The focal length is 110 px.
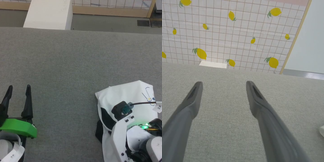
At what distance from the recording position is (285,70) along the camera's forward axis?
1.168 metres

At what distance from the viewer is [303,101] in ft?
1.035

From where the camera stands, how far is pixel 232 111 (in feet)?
0.770

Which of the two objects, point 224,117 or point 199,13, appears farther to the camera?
point 199,13

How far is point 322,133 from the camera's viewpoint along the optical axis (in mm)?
238

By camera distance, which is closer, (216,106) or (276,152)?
(276,152)

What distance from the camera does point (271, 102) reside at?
284 millimetres

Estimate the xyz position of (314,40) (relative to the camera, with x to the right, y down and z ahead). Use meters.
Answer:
(0.579, -0.337, 1.024)

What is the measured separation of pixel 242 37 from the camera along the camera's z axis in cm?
79.4

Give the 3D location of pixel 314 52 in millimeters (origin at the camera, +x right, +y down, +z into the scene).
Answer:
(620, -248, 1092)

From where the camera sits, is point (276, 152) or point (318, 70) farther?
point (318, 70)

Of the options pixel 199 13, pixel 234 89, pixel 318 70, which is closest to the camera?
pixel 234 89

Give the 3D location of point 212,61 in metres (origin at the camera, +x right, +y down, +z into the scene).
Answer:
(-0.244, -0.164, 0.872)

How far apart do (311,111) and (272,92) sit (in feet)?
0.307

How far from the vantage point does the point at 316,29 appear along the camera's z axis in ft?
3.192

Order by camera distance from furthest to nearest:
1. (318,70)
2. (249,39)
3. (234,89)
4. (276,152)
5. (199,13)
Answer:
(318,70) > (249,39) > (199,13) > (234,89) > (276,152)

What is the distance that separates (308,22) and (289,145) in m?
1.104

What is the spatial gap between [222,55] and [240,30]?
22.3 cm

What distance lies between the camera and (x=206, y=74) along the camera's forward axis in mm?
340

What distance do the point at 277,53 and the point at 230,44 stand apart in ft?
1.200

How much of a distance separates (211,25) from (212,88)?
0.606 meters

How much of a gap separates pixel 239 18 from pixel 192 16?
313mm

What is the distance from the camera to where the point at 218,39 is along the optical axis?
78.1cm
